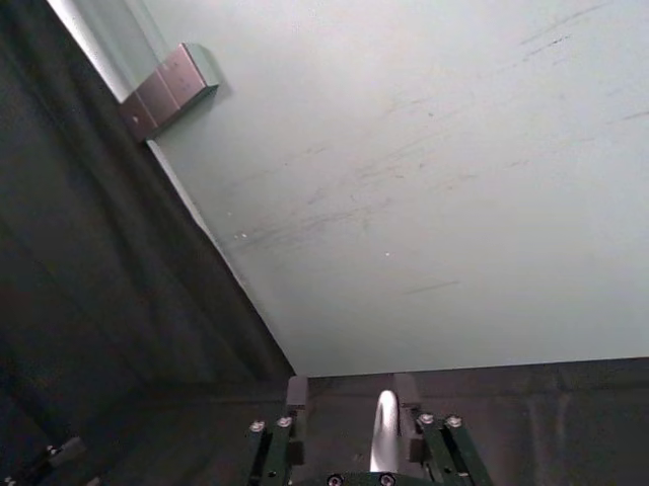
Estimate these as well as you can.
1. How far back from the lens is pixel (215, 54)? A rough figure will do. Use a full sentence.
The distance between the lens and pixel (215, 54) is 76 cm.
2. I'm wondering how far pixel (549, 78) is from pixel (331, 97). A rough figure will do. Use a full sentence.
The segment joining pixel (331, 97) and pixel (549, 78) has a length of 33 cm.
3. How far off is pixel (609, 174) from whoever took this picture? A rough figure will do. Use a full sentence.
The z-distance from the camera to pixel (609, 174) is 56 cm.
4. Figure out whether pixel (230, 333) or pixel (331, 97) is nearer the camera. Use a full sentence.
Between pixel (331, 97) and pixel (230, 333), the one that comes first in depth is pixel (331, 97).
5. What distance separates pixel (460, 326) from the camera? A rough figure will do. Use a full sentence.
In this image, the depth of pixel (460, 326) is roughly 79 cm.
